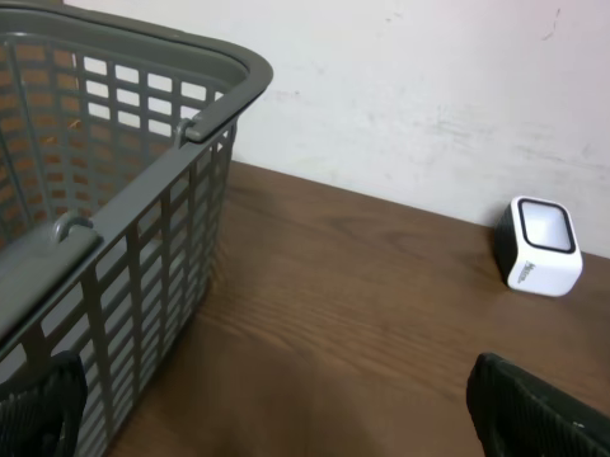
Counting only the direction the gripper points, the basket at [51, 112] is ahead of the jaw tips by 37.1 cm.
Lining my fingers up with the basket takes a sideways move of 23.6 cm to the left.
